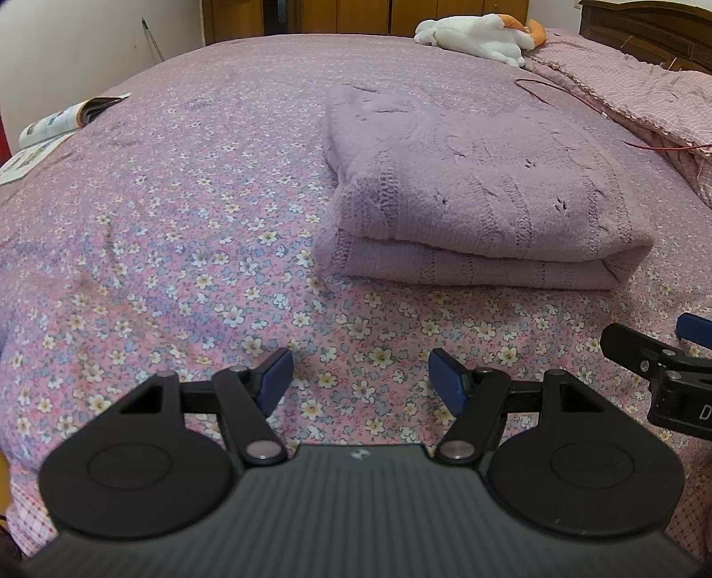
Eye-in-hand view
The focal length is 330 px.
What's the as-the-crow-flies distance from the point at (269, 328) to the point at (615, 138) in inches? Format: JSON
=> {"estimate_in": 25.6}
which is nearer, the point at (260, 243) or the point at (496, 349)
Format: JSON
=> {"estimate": "point at (496, 349)"}
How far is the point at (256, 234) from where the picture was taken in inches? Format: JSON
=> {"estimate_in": 7.7}
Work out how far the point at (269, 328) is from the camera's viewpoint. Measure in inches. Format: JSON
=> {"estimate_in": 6.0}
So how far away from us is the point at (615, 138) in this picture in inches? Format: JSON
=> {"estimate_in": 17.3}
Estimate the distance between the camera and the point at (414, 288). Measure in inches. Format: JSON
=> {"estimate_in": 6.8}
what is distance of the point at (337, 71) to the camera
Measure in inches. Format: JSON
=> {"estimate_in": 21.0}
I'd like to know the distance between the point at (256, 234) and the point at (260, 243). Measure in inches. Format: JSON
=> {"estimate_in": 0.4}
